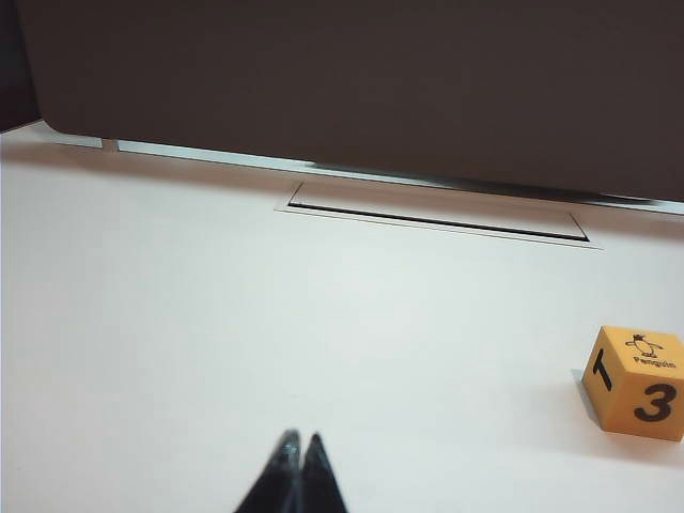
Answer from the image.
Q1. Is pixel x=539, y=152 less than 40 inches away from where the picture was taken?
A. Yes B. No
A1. A

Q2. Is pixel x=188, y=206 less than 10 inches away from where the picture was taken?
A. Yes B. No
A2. B

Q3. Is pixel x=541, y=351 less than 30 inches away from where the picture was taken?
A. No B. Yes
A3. B

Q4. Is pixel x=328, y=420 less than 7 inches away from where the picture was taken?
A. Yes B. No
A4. B

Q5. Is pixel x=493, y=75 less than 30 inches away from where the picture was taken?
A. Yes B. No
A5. A

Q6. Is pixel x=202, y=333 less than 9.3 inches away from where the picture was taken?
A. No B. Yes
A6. A

